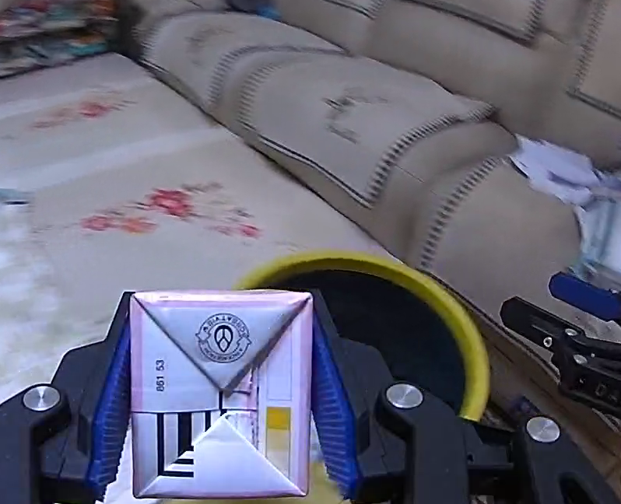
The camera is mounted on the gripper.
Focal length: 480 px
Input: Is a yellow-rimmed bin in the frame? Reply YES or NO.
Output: YES
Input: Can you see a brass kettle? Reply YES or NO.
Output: NO
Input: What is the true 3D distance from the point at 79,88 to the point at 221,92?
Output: 0.77 m
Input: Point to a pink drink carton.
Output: 219,393
